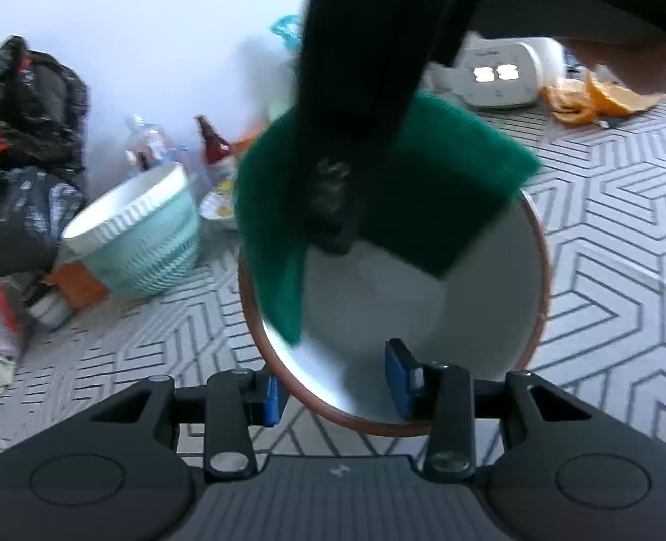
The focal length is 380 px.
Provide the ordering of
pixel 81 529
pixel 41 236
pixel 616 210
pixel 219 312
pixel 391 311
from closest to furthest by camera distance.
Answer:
pixel 81 529
pixel 391 311
pixel 616 210
pixel 219 312
pixel 41 236

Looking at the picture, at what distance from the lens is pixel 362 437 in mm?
156

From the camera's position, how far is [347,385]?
0.421 feet

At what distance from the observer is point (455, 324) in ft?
0.46

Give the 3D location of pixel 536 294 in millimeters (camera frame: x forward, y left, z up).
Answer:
(120, -73, -9)

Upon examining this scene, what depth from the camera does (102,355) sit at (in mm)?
305

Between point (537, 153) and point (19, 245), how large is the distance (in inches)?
23.34

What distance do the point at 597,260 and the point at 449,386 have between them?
0.15 metres

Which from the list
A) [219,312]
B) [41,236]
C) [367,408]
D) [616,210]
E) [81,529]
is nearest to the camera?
[81,529]

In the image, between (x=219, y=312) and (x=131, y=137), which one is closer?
(x=219, y=312)

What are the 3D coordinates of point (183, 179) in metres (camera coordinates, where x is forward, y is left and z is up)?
(0.338, 0.146, 0.087)

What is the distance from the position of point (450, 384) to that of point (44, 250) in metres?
0.48

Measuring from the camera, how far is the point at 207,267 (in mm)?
360

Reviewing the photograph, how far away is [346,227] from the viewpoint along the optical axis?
94 millimetres

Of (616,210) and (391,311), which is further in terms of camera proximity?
(616,210)

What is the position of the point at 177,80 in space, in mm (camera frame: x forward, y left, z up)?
(501, 246, 298)

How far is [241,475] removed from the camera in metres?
0.06

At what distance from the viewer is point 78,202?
0.41 m

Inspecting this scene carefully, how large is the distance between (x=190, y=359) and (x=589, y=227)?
0.938ft

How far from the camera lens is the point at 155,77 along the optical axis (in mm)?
484

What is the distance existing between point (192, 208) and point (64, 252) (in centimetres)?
19.8

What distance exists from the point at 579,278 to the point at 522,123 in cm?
26.8
